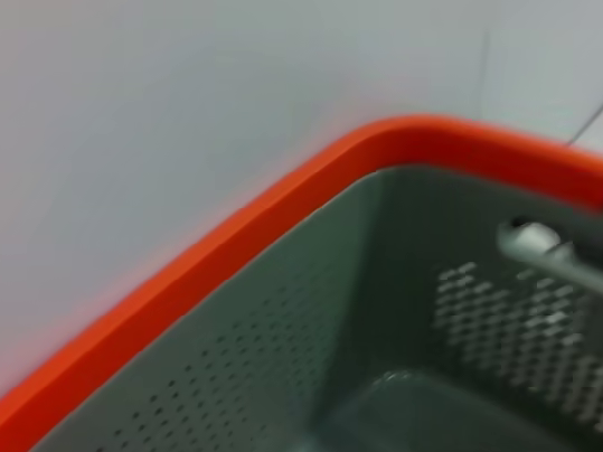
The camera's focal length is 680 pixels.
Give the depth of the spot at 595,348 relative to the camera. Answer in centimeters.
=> Roughly 35.0 centimeters from the viewpoint.
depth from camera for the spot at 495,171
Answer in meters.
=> Maybe 0.327 meters.
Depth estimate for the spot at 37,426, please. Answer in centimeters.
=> It's roughly 25.3 centimeters from the lens.
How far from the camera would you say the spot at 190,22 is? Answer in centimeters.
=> 24.3 centimeters from the camera.
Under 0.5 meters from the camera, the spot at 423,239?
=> Yes
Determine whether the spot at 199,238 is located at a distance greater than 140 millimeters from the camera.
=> Yes
